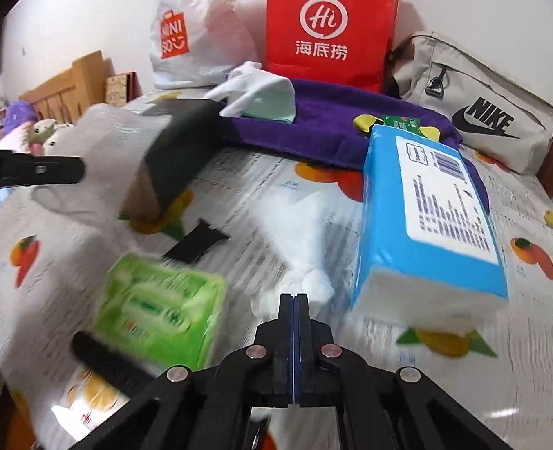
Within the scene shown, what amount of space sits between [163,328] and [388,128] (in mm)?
222

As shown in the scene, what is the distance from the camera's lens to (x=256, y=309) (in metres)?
0.14

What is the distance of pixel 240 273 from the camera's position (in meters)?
0.16

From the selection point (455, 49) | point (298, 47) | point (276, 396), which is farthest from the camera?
point (298, 47)

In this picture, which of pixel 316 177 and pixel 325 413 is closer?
pixel 325 413

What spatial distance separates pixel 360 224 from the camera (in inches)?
7.72

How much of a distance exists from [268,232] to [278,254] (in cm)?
2.1

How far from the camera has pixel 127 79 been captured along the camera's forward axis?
2.147 feet

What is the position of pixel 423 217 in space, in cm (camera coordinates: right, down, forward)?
(7.8, -0.5, 11.8)

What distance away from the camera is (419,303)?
11.0 cm

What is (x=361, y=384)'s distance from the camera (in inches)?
2.27

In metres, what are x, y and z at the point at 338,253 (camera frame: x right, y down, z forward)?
(0.044, 0.021, 0.175)

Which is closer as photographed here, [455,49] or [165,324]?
[165,324]

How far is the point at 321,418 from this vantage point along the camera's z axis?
0.10 meters

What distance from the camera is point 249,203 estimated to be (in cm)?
21.1

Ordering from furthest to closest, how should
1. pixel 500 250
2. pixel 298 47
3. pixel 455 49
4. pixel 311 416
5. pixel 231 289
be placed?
pixel 298 47, pixel 455 49, pixel 500 250, pixel 231 289, pixel 311 416

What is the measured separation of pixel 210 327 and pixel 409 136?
8.14 inches

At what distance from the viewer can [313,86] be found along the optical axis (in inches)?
14.80

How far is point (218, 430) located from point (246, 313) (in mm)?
99

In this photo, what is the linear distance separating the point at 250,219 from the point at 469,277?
0.16 m

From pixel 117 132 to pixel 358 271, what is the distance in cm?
19.4

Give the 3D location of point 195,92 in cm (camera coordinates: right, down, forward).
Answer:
(-16.7, -26.8, 44.0)

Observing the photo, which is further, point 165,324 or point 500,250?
point 500,250
